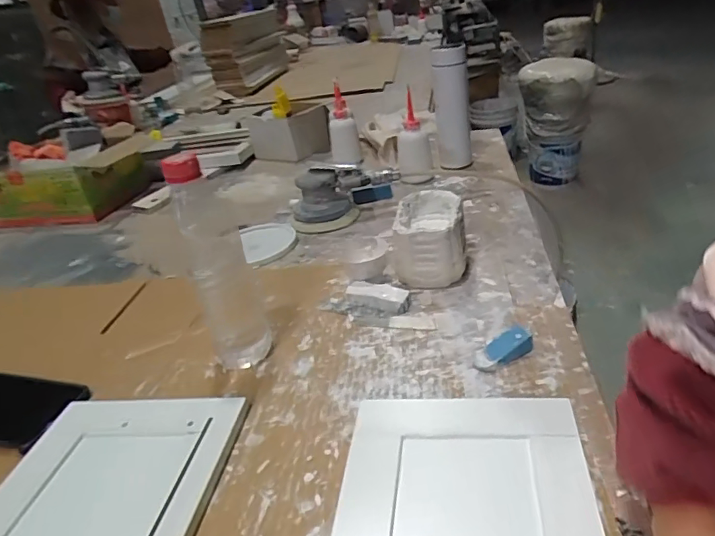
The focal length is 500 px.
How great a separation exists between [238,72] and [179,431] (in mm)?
1961

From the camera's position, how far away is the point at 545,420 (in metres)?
0.395

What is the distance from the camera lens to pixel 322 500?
388 mm

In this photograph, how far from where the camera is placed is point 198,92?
205.2cm

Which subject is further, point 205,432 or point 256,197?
point 256,197

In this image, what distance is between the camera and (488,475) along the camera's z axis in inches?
14.74

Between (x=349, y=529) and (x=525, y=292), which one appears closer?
(x=349, y=529)

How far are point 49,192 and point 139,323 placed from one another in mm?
516

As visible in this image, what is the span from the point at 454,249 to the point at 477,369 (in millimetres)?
151

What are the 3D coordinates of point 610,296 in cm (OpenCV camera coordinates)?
(86.4, 9.8, 163.2)

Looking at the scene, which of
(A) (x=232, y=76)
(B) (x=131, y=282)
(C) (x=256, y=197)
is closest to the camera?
(B) (x=131, y=282)

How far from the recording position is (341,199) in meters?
0.822

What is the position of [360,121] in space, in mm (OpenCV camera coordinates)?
(14, -516, 1733)

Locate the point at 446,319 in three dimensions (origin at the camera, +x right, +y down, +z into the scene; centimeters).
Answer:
(9.9, 5.7, 54.7)

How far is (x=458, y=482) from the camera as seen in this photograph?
0.375 m

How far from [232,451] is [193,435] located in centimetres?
4.1

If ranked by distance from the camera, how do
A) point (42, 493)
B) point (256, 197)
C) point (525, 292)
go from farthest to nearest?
point (256, 197)
point (525, 292)
point (42, 493)

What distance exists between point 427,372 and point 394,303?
0.116 metres

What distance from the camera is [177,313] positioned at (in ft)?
2.140

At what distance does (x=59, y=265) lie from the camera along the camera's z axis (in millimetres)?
865

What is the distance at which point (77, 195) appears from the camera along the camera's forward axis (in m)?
1.010

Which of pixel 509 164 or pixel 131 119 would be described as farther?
pixel 131 119

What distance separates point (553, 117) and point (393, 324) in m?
2.181
